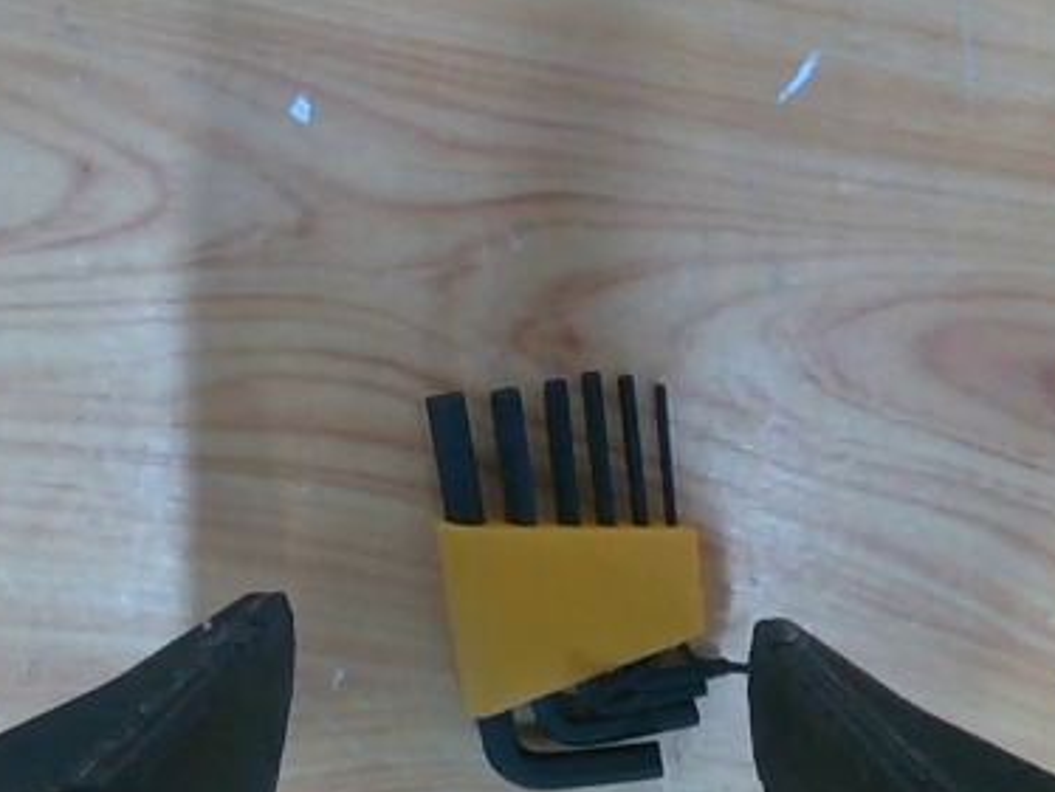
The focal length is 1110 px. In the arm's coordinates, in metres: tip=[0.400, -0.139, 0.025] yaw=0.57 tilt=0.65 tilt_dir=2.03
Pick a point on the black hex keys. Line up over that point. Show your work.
Black hex keys: at (571, 604)
Spot straight below the gripper: (514, 625)
Gap right in the picture ≈ 0.007 m
Gap up in the picture ≈ 0.004 m
Picture right, in the arm's axes = (cos(yaw), sin(yaw)) = (cos(0.57), sin(0.57)) = (0.842, 0.540)
Picture up, in the arm's axes = (-sin(yaw), cos(yaw)) = (-0.540, 0.842)
Move = gap right · picture right + gap up · picture up = 0.007 · (0.842, 0.540) + 0.004 · (-0.540, 0.842) = (0.004, 0.007) m
Target = tip + move = (0.400, -0.139) + (0.004, 0.007) = (0.404, -0.132) m
Distance to move = √(0.004² + 0.007²) = 0.008 m
Lined up before the move (within 0.02 m)? 0.008 < 0.02, so yes
